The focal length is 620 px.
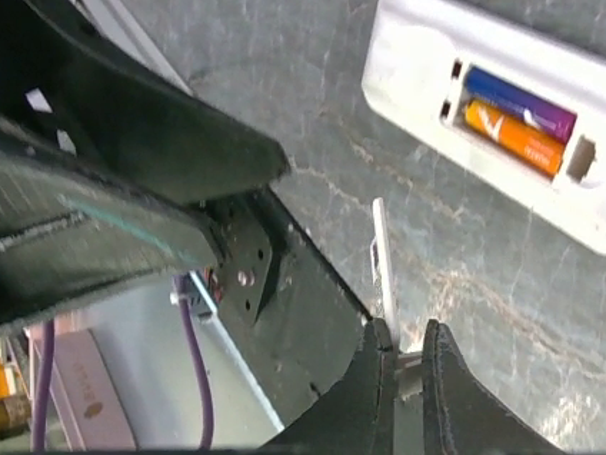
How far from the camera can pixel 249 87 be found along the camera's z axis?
14.60 inches

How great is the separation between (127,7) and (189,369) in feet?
0.945

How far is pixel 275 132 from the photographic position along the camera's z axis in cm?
35.1

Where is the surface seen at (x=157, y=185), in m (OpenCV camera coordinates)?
(-0.051, -0.015, 0.240)

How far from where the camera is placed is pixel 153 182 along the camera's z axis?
0.787 ft

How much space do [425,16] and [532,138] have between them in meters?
0.064

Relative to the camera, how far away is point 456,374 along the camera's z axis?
0.102m

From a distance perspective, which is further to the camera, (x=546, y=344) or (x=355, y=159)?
(x=355, y=159)

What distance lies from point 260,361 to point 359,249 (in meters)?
0.132

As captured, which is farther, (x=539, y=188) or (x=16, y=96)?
(x=16, y=96)

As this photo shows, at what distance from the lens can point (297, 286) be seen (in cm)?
34.6

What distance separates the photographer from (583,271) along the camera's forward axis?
0.189 m

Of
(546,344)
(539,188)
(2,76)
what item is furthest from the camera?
(2,76)

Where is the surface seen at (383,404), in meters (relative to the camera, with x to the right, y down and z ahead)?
(0.012, 0.027, 0.092)

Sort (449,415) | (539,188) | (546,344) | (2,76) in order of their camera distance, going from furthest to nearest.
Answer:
(2,76)
(546,344)
(539,188)
(449,415)

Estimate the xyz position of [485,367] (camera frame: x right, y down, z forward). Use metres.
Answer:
(0.072, 0.055, 0.233)

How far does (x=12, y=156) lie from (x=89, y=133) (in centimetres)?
7.1

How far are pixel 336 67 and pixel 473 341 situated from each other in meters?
0.142

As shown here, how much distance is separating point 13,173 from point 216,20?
0.251m

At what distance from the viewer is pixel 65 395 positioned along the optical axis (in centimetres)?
69.1

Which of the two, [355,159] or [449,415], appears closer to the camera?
[449,415]

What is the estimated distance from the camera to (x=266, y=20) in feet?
1.130

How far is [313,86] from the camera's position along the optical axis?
313 millimetres
